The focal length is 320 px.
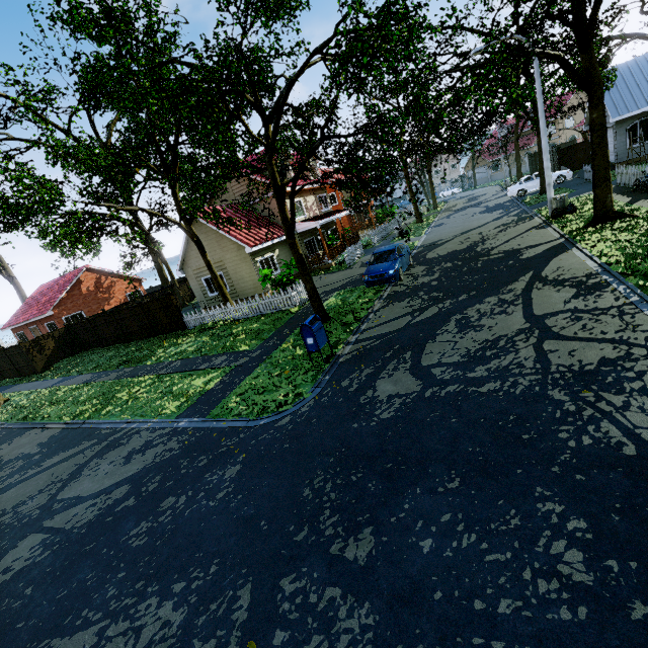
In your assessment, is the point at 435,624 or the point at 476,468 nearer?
the point at 435,624

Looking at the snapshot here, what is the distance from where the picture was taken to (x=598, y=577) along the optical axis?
296 centimetres

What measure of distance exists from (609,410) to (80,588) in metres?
8.08

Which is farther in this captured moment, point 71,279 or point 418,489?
point 71,279

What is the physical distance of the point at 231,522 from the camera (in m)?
4.96

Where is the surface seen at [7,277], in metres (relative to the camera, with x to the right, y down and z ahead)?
(-45.68, -6.65, 46.78)

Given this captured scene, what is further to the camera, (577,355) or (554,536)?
(577,355)

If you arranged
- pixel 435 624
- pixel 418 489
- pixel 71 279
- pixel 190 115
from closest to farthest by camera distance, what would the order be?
pixel 435 624
pixel 418 489
pixel 190 115
pixel 71 279

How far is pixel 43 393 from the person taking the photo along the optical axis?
17.0 metres

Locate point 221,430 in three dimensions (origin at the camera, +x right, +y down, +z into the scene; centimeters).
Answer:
(-243, 253, 766)

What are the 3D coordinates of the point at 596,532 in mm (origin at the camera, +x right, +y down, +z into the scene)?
(2777, 2117, 3297)

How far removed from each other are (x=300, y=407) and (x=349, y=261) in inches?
655

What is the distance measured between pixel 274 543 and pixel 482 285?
993cm

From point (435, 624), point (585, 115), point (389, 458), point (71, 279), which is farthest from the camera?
point (71, 279)

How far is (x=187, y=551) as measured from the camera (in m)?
4.74

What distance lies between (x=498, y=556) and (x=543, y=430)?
80.6 inches

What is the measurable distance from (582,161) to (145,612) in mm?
40320

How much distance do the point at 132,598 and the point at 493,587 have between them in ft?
14.8

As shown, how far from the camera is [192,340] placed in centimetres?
1667

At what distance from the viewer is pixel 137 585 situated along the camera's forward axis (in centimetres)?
448

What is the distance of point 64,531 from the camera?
610 cm

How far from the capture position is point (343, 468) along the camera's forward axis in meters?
5.25

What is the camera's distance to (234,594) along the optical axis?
3916 millimetres
